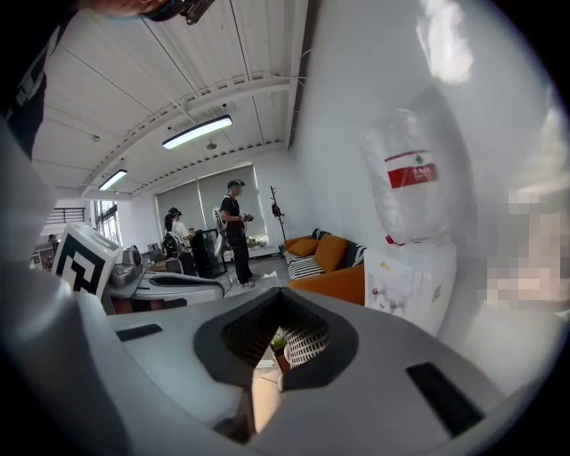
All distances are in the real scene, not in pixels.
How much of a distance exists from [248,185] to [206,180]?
4.220 ft

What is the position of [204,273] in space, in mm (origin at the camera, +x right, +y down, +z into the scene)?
(-1767, 1138, 2652)

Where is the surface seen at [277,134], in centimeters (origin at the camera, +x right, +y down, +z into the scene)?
(-14.1, -207.7, 283.2)

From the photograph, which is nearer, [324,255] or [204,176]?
[324,255]

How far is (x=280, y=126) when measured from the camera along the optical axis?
8.295 feet

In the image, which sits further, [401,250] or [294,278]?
[294,278]

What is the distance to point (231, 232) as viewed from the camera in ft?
6.981

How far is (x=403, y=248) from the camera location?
1.270 feet

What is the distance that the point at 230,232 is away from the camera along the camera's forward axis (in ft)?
6.976

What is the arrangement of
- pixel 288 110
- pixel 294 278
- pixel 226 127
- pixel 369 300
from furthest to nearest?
pixel 226 127
pixel 288 110
pixel 294 278
pixel 369 300

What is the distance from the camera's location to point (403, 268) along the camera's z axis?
323 millimetres

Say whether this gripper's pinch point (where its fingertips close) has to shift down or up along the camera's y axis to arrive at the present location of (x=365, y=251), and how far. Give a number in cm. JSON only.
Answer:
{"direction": "down", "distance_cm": 7.2}

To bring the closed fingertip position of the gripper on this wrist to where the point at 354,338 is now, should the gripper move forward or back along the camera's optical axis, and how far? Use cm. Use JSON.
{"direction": "back", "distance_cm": 6.3}

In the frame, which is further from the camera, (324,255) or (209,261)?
(209,261)

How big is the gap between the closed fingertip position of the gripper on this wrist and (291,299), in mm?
24

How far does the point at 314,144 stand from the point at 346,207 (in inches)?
40.41

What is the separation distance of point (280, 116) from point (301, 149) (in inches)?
30.26

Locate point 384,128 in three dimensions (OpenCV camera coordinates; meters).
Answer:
(0.339, -0.318, 0.332)

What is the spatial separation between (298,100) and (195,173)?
321.0 cm

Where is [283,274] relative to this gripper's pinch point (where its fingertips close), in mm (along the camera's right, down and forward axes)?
(11, 884, 2235)

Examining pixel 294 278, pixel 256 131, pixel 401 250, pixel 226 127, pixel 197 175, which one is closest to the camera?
pixel 401 250

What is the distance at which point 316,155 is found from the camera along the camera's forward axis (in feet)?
5.620

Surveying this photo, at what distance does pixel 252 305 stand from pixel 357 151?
1.132m

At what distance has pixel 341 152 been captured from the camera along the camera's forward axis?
42.78 inches

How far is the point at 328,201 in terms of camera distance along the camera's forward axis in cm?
169.6

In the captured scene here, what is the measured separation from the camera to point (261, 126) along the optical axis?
2400 millimetres

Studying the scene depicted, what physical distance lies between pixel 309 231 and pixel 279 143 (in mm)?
2330
